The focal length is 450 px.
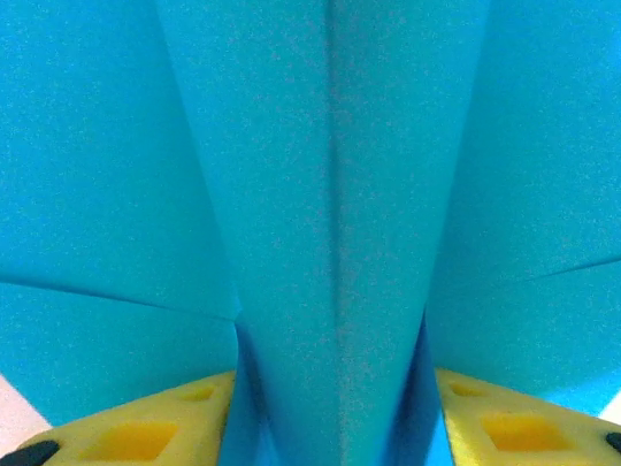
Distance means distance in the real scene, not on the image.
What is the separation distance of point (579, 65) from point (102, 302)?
0.323 feet

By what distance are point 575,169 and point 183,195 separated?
7.3cm

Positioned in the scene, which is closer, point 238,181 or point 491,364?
point 238,181

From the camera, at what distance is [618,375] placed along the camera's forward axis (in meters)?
0.092

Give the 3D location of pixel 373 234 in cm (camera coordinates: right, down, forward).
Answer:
(0.9, 0.0, 6.7)

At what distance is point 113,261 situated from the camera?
0.087 m

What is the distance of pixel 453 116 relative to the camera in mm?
72

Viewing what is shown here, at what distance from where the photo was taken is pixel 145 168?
3.17 inches

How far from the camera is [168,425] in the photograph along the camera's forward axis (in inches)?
2.83

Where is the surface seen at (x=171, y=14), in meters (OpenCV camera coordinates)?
(-0.020, -0.031, 0.064)

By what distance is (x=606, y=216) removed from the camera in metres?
0.086

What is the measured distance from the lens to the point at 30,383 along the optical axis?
9.1cm

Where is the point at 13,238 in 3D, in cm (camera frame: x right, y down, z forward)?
(-5.6, 0.1, 8.7)

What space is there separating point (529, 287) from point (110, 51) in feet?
0.283

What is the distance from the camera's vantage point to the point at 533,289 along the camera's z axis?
3.44 inches

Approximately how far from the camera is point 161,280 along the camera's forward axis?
0.087 m

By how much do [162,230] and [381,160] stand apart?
44 mm

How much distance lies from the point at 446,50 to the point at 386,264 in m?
0.033

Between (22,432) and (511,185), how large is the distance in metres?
0.114

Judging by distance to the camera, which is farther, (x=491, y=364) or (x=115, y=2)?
(x=491, y=364)
